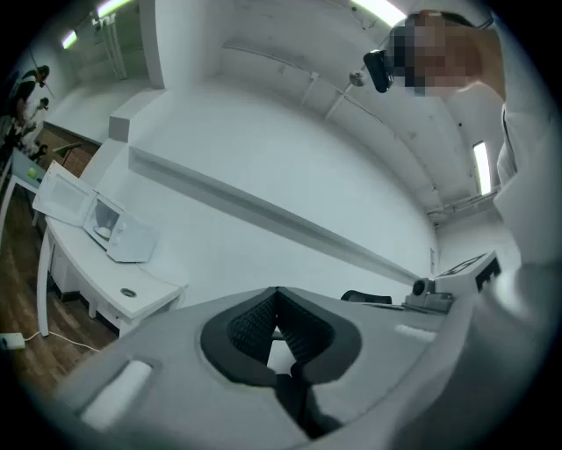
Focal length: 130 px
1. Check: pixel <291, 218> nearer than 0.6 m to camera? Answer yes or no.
no
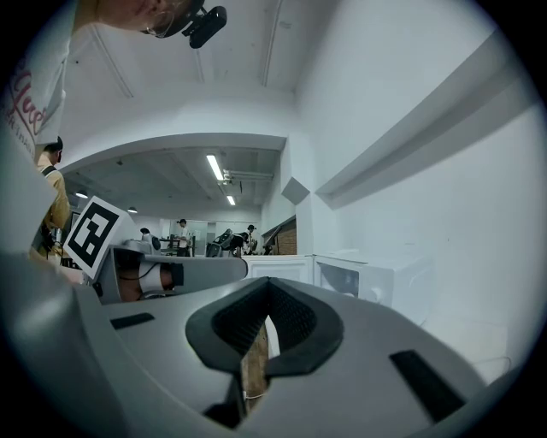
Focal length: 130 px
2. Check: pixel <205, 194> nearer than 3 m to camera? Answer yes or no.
no
